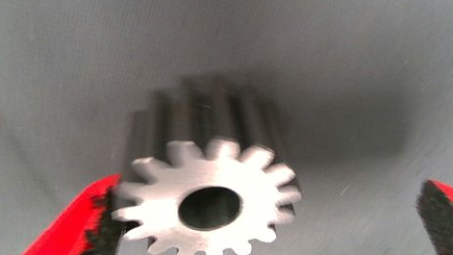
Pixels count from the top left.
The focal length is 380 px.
width (the small silvery toothed gear at pixel 232,198)	3.5 centimeters
